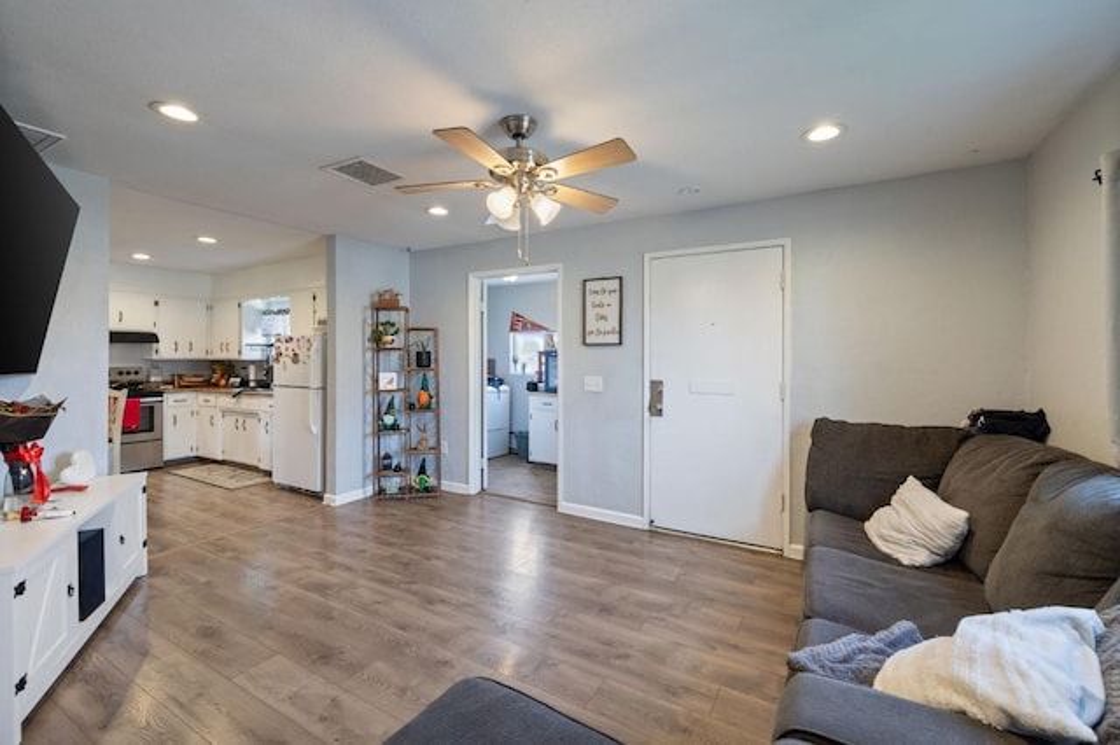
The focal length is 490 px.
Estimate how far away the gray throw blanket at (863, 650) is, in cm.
131.0
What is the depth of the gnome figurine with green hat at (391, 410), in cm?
475.8
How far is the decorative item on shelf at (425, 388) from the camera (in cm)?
481.6
